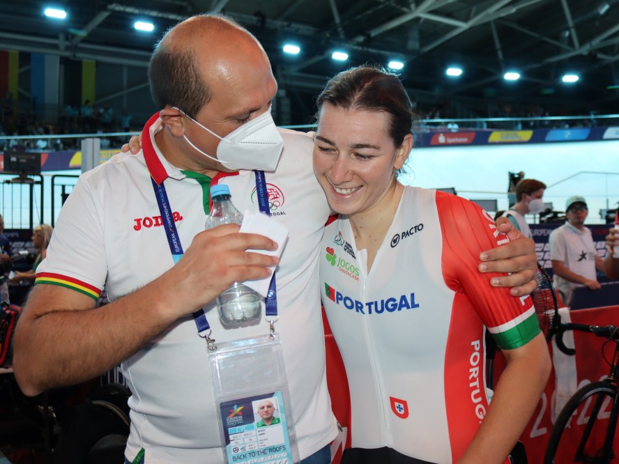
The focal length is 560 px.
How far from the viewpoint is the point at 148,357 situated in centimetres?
155

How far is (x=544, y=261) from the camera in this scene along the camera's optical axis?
901 cm

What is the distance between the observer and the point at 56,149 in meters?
14.6

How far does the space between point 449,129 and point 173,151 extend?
1654 cm

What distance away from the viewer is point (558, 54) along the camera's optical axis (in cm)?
2776

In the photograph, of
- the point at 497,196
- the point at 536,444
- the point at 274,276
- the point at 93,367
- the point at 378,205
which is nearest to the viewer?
the point at 93,367

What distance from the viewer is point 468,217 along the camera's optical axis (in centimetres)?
174

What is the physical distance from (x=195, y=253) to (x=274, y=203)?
0.53m

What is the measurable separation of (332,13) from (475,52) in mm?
8996

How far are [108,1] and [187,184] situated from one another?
60.7 ft

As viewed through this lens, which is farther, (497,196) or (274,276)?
(497,196)

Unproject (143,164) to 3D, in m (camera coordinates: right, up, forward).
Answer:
(-0.50, 0.20, 1.68)

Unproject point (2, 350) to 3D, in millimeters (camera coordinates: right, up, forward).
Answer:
(-2083, -802, 3804)

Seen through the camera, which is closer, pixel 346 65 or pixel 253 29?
pixel 253 29

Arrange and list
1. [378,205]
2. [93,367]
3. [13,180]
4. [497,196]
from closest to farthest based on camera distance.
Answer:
[93,367], [378,205], [13,180], [497,196]

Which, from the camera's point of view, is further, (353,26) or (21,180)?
(353,26)

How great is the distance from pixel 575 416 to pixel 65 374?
10.6 feet

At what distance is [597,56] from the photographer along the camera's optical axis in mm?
26903

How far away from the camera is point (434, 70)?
89.4 feet

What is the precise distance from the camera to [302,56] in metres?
23.7

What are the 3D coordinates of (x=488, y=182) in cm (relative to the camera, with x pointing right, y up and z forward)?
(580, 162, 1834)

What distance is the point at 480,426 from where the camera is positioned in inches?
63.1

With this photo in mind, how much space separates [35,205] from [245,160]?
434 inches
